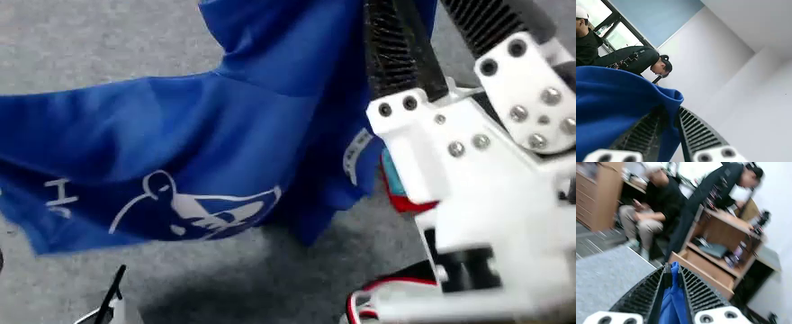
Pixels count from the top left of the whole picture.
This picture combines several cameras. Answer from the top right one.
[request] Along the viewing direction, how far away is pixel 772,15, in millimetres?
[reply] Approximately 1420 millimetres.
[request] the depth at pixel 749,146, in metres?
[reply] Roughly 1.147 metres from the viewpoint.
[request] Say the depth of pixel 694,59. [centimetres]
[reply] I'd say 216.3 centimetres.
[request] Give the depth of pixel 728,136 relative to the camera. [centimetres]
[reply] 143.2 centimetres from the camera.
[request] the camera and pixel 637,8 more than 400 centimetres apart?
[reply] nope
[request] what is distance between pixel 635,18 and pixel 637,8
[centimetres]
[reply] 14.1 centimetres
